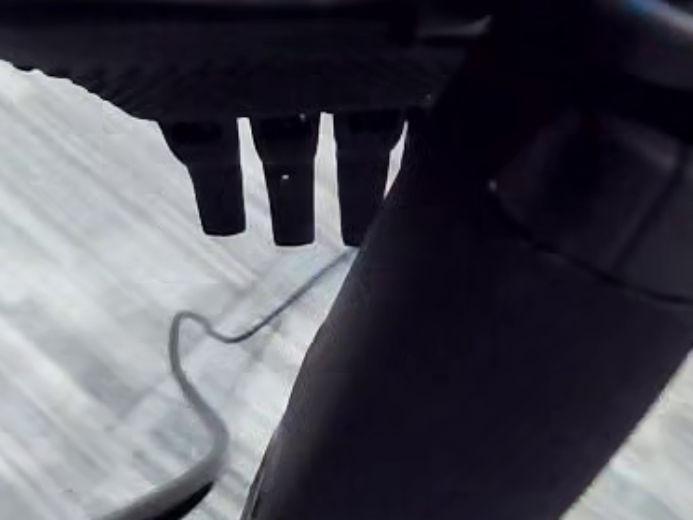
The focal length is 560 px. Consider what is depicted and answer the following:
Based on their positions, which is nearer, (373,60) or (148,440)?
(373,60)

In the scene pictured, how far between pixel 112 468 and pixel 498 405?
0.58 m

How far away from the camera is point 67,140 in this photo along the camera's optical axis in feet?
2.34

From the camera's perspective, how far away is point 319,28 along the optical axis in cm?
6.4

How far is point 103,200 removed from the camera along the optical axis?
0.69 metres

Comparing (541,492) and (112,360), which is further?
(112,360)

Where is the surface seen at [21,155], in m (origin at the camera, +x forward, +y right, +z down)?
(0.692, -0.407, -0.130)

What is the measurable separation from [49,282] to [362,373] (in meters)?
0.65

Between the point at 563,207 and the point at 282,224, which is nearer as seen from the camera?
the point at 563,207

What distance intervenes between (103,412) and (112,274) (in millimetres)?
158

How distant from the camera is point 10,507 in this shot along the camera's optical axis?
522 millimetres

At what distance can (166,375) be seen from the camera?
23.97 inches

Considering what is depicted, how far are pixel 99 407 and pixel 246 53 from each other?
59.2cm

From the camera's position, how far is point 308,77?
7.6cm

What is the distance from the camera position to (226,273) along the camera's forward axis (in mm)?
678

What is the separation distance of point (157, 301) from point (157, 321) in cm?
2.5

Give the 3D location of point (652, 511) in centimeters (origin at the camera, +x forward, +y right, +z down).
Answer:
(67.5, 36.1, 29.7)

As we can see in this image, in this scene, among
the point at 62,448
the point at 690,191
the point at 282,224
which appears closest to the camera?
the point at 690,191

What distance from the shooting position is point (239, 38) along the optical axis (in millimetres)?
66

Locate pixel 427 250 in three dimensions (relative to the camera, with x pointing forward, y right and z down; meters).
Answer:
(0.064, 0.009, -0.001)

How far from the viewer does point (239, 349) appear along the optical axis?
639 mm

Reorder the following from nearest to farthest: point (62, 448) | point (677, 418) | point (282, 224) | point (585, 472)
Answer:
point (585, 472) → point (282, 224) → point (62, 448) → point (677, 418)

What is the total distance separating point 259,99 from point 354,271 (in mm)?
29
